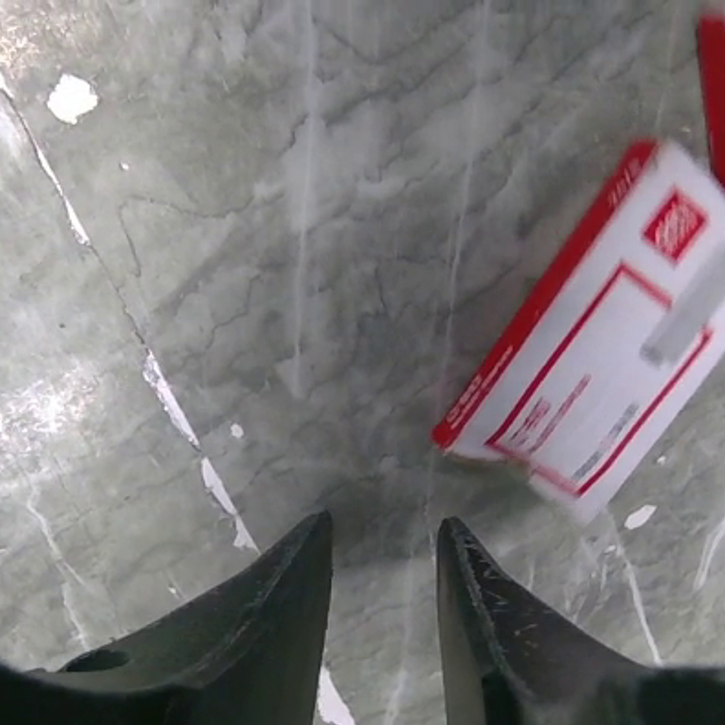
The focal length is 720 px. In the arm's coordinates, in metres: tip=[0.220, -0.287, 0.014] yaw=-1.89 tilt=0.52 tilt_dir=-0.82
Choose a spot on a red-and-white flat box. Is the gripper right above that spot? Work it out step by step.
Red-and-white flat box: pixel (595, 367)
Going straight down, the gripper lands at: (375, 516)
Offset right in the picture ~ 0.040 m
Offset up in the picture ~ 0.035 m
Picture right, in the arm's axes = (cos(yaw), sin(yaw)) = (cos(-1.89), sin(-1.89)) = (-0.314, -0.949)
Picture up, in the arm's axes = (-sin(yaw), cos(yaw)) = (0.949, -0.314)
Move = offset right * picture right + offset up * picture up = 0.040 * (-0.314, -0.949) + 0.035 * (0.949, -0.314) = (0.021, -0.049) m
Goal = tip + move = (0.220, -0.287) + (0.021, -0.049) = (0.241, -0.336) m
Length of the move = sqrt(0.021**2 + (-0.049)**2) = 0.053 m
Lined up (within 0.02 m)? 0.053 >= 0.02, so no
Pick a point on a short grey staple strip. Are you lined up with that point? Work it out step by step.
Short grey staple strip: pixel (696, 302)
Going straight down, the gripper lands at: (375, 516)
Offset right in the picture ~ 0.059 m
Offset up in the picture ~ 0.047 m
Picture right, in the arm's axes = (cos(yaw), sin(yaw)) = (cos(-1.89), sin(-1.89)) = (-0.314, -0.949)
Picture up, in the arm's axes = (-sin(yaw), cos(yaw)) = (0.949, -0.314)
Move = offset right * picture right + offset up * picture up = 0.059 * (-0.314, -0.949) + 0.047 * (0.949, -0.314) = (0.026, -0.071) m
Goal = tip + move = (0.220, -0.287) + (0.026, -0.071) = (0.246, -0.358) m
Length of the move = sqrt(0.026**2 + (-0.071)**2) = 0.076 m
Lined up (within 0.02 m)? 0.076 >= 0.02, so no
